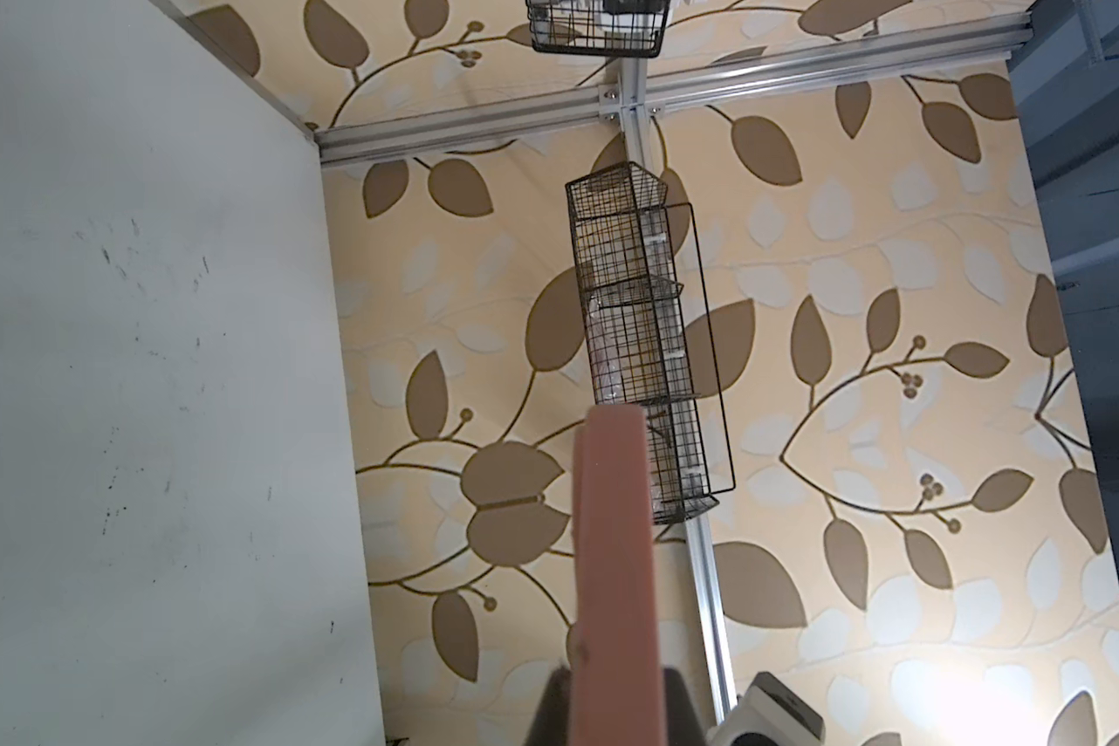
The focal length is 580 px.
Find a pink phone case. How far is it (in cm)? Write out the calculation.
Location: (614, 738)
Endpoints: (573, 649), (657, 649)
Apparent size = 657 − 573 = 84 px
Actual size ≈ 1.1 cm
Depth = focal length × actual size / apparent size = 580 × 1.1 / 84 = 7.6 cm
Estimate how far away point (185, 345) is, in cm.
46.1
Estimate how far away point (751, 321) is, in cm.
78.1
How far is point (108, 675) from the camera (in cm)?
35.7
